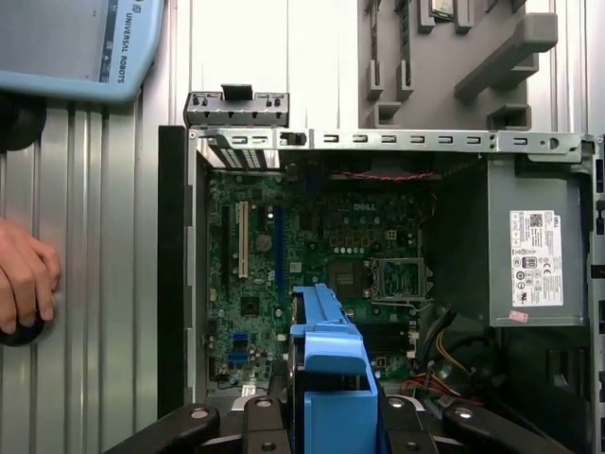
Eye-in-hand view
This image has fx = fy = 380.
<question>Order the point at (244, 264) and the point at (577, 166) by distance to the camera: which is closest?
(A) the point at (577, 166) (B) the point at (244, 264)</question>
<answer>A</answer>
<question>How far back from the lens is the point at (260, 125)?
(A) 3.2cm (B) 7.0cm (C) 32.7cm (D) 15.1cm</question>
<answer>C</answer>
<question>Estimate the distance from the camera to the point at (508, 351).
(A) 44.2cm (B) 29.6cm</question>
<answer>A</answer>
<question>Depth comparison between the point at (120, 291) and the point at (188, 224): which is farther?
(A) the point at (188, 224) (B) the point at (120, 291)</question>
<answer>B</answer>
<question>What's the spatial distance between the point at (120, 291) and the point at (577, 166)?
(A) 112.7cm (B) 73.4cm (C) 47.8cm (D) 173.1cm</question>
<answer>C</answer>
